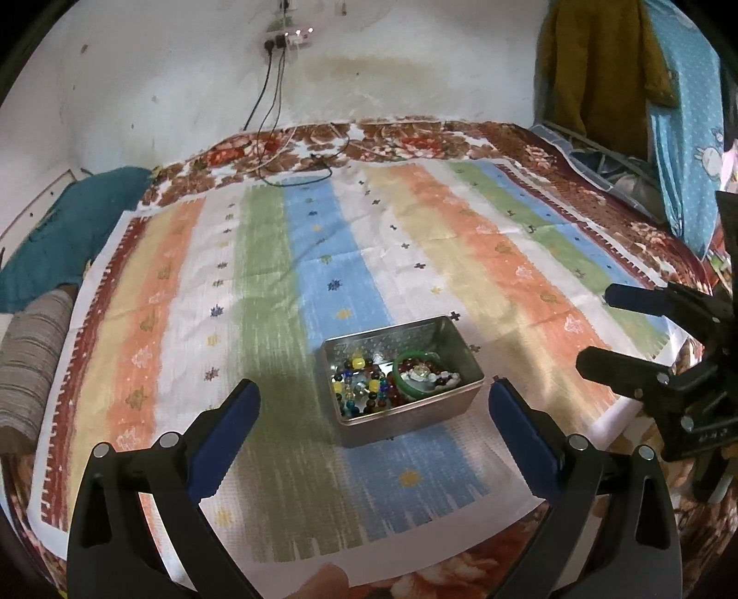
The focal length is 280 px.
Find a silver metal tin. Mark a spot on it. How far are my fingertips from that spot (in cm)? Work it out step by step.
Where the fingertips would meet: at (373, 378), depth ≈ 13.1 cm
Silver metal tin: at (437, 333), depth ≈ 31.3 cm
Ahead = object depth - fingertip depth = 31.3 - 13.1 = 18.2 cm
Right of the fingertips ≈ 7.1 cm
Down from the fingertips ≈ -0.1 cm
Distance = sqrt(ahead^2 + right^2 + down^2) = sqrt(18.2^2 + 7.1^2 + (-0.1)^2) = 19.5 cm
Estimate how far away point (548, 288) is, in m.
0.431
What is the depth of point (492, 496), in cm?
19.7
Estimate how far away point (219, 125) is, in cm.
74.8
